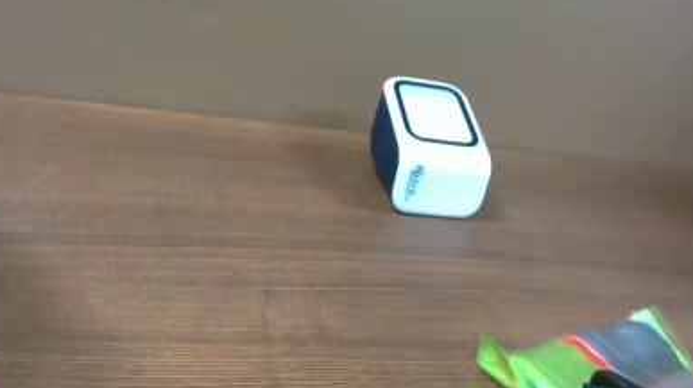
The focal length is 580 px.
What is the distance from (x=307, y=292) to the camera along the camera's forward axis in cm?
40.4

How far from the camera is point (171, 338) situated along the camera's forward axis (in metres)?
0.336

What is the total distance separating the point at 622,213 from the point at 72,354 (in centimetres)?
56.2

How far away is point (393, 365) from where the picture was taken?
365mm

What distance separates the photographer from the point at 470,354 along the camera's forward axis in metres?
0.391

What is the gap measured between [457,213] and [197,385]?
0.306m

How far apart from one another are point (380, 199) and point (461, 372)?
206mm

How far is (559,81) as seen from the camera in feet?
2.296

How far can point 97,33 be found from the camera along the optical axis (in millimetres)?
550

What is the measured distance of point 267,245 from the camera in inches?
17.34

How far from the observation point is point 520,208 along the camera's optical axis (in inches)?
23.62

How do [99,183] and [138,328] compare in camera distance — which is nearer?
[138,328]

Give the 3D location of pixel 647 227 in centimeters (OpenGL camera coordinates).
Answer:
(30.9, -3.5, -62.9)

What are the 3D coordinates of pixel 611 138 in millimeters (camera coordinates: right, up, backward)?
(331, 70, -765)

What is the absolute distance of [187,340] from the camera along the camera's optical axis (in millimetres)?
338

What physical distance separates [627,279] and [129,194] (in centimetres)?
43.0

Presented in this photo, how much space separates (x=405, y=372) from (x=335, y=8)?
38.1 cm

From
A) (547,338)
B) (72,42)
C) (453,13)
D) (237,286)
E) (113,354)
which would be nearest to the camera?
(113,354)

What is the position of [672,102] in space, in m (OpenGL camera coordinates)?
(0.399, 0.113, -0.754)

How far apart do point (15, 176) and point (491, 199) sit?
0.439 meters

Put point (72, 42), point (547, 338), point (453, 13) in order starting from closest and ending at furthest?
point (547, 338) < point (72, 42) < point (453, 13)

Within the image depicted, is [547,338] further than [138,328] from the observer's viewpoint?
Yes

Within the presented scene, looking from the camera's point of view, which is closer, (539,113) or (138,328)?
(138,328)
